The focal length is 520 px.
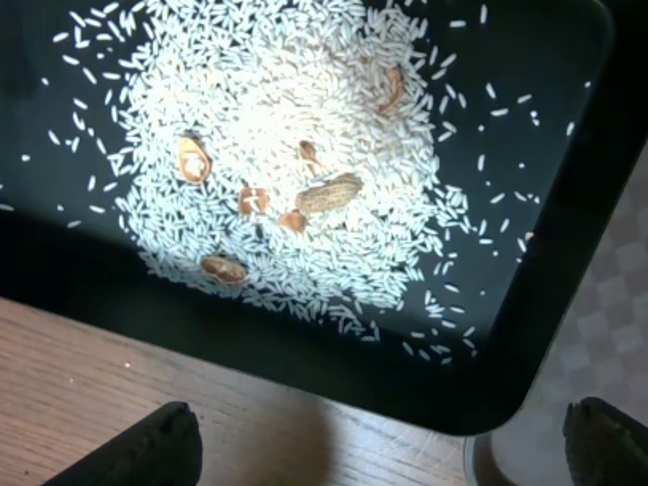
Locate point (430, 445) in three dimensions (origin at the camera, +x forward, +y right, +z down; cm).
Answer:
(25.1, 5.3, 10.0)

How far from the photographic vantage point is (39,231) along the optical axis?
0.244 meters

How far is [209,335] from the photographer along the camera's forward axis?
21.9cm

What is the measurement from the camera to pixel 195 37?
0.211 metres

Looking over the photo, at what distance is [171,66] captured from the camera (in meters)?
0.215

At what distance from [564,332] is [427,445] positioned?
87 millimetres

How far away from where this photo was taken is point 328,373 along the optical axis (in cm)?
21.7

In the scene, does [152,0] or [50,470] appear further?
[50,470]

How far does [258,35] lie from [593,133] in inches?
5.42

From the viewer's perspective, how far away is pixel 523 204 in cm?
21.1

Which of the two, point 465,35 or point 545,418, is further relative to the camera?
point 545,418

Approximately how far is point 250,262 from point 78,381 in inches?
4.37

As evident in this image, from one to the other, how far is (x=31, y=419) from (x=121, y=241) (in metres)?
0.114

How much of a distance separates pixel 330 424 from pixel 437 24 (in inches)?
7.39

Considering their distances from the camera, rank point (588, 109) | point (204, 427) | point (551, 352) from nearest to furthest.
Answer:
point (588, 109) < point (551, 352) < point (204, 427)

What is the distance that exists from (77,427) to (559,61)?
0.284m

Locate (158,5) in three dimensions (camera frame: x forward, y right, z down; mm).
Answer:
(210, -64, -93)

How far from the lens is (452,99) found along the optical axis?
20.3 cm

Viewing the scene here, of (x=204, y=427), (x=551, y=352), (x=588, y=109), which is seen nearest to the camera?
(x=588, y=109)

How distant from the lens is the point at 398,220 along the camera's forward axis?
0.719 ft

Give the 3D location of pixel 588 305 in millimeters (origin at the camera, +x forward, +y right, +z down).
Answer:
(219, 118, 28)

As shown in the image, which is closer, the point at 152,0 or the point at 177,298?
the point at 152,0

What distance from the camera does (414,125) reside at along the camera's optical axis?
207 mm
